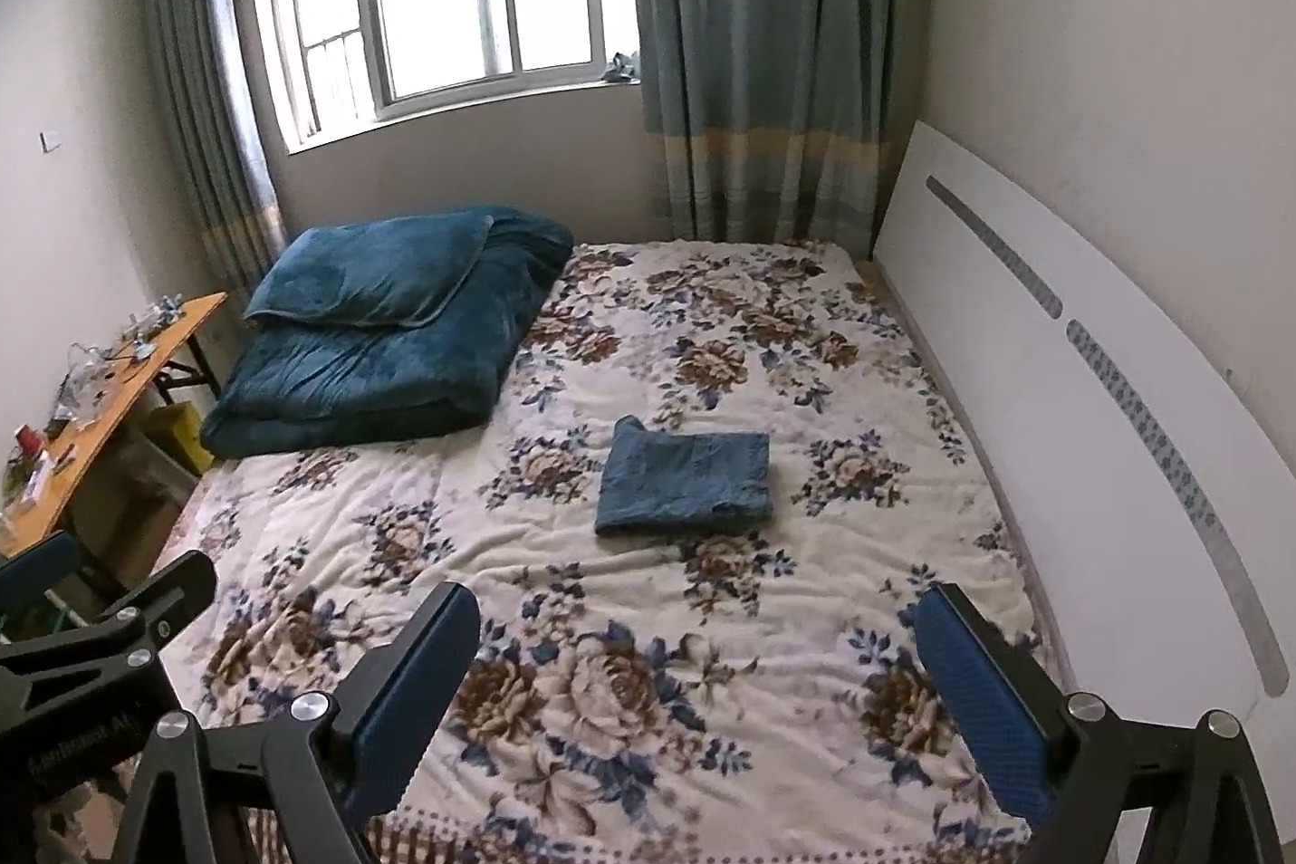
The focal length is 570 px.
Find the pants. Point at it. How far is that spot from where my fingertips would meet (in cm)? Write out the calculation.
Where the fingertips would meet: at (702, 589), depth ≈ 12.9 cm
Pants: at (686, 484), depth ≈ 96.2 cm
Ahead = object depth − fingertip depth = 96.2 − 12.9 = 83.3 cm
Right of the fingertips ≈ -1.9 cm
Down from the fingertips ≈ 5.0 cm
Distance = √(ahead² + right² + down²) = √(83.3² + (-1.9)² + 5.0²) = 83.5 cm
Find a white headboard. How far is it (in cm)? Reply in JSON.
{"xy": [1126, 451], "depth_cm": 62.7}
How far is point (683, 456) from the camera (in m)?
1.01
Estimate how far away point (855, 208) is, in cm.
163.2
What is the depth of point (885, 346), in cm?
128.0
